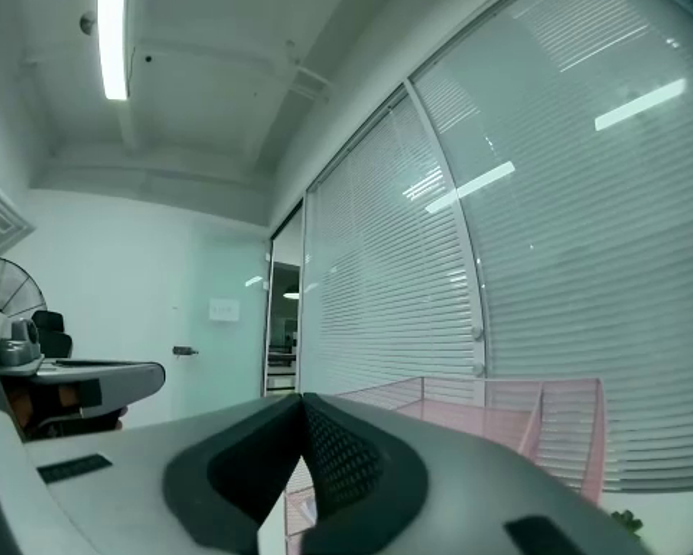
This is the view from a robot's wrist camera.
depth check: the spot at (202, 308) beyond the spot at (273, 315)? Answer yes or no. No.
Can you measure the spot at (199, 191) to the spot at (273, 315)? Measure in metres. Roughly 1.72 meters.
Depth-wise, which is further back, the spot at (296, 160) or the spot at (138, 338)? The spot at (296, 160).
distance the spot at (357, 94) and the spot at (202, 308)
Measure in metres. Roughly 2.21 meters.
Is the spot at (357, 94) or the spot at (446, 355) the nearer one? The spot at (446, 355).
Report the depth value at the spot at (199, 191). Measure in metres. Roughly 2.08 meters.
Give the 3D distance separating the spot at (296, 160) and the spot at (446, 355). Measure in metres. Roughly 2.13 meters.
